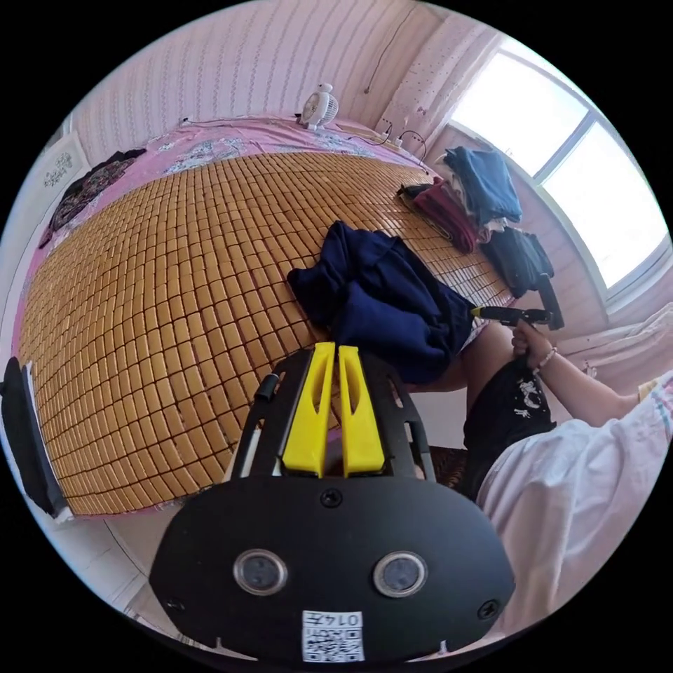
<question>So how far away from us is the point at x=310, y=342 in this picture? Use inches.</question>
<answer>about 13.8 inches</answer>
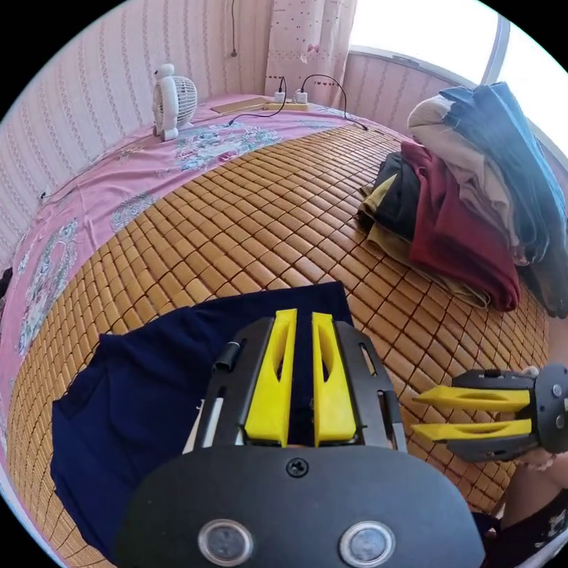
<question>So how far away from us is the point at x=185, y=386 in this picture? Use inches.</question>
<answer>about 8.4 inches</answer>
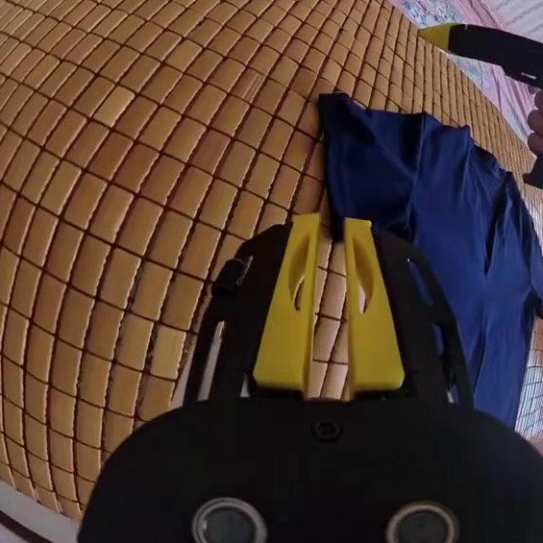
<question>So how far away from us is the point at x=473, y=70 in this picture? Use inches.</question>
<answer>about 18.9 inches</answer>
